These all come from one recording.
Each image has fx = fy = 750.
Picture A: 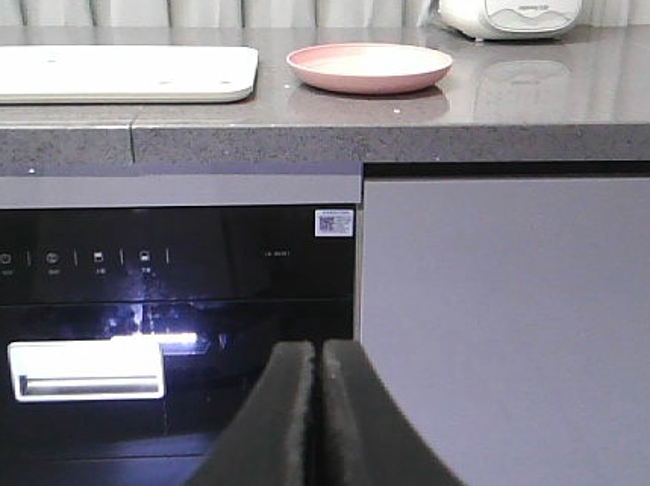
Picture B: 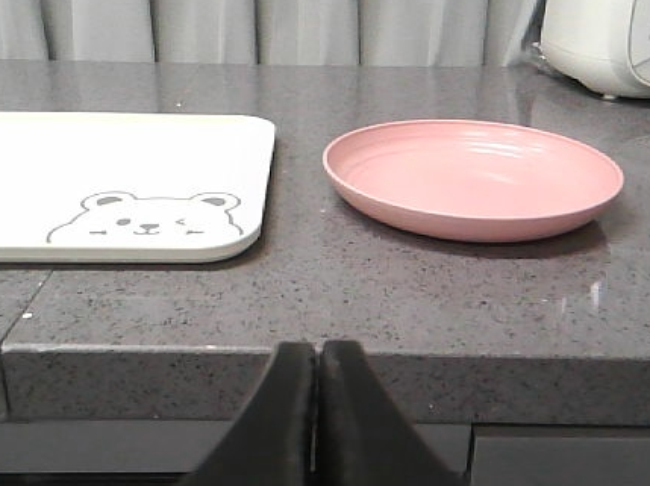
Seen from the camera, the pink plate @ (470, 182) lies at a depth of 0.532 m.
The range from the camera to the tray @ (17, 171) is 0.545 m.
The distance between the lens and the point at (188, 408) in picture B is 0.361 m.
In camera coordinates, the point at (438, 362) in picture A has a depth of 0.848 m.
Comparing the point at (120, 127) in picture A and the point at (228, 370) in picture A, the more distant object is the point at (228, 370) in picture A.
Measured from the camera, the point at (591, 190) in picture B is 0.491 m away.
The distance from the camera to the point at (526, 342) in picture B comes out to 0.357 m.
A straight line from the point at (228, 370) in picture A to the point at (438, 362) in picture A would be 0.236 m long.
